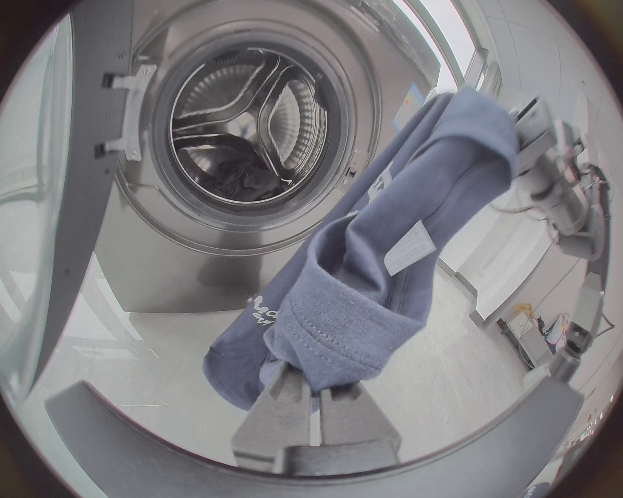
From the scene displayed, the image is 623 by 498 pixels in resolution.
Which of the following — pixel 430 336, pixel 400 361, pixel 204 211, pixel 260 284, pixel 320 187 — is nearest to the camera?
pixel 204 211

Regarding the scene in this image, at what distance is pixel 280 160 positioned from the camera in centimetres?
51.7

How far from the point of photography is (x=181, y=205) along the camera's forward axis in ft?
0.74

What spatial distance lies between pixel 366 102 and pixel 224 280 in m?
0.47

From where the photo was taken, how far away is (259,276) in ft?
1.34

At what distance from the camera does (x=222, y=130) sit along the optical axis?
1.243 feet

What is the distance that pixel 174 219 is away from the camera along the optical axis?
235mm

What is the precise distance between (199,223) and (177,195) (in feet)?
0.20

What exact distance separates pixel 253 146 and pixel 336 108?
31.0cm

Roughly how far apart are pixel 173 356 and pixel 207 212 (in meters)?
0.36

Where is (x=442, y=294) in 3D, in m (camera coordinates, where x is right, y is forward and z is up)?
(1.164, 1.223, -0.422)

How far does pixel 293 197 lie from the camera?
14.06 inches

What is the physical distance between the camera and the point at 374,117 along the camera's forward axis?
0.852ft

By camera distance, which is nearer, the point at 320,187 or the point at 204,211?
the point at 204,211

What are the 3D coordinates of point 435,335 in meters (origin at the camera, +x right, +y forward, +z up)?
(0.701, 0.742, -0.496)

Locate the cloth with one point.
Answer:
[389,214]

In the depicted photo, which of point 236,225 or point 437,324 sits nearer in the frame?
point 236,225

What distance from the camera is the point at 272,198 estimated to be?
1.197ft
